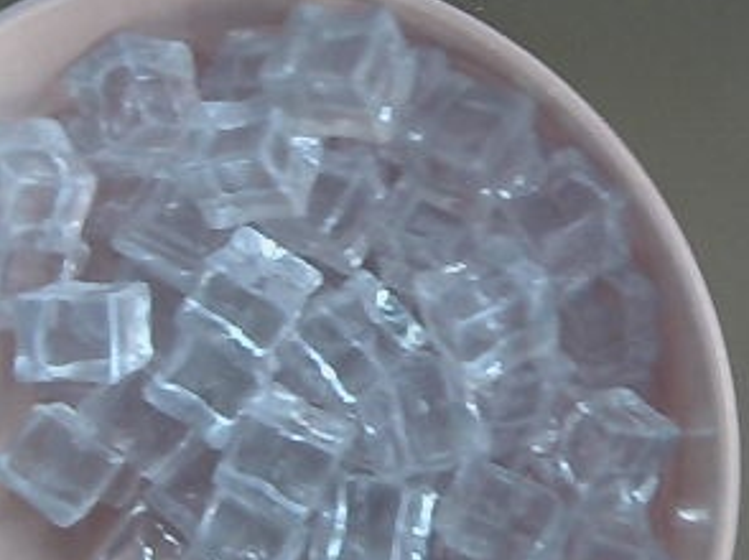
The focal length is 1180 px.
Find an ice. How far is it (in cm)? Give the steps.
Location: (82, 329)
Edges: (82, 283), (82, 380)
Size in the image = 380 - 283 = 97 px
True size ~ 2.3 cm
Depth = focal length * true size / size in the image = 1180 * 2.3 / 97 = 28.0 cm
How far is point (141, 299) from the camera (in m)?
0.275
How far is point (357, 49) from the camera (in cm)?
24.3
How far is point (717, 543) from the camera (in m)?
0.232
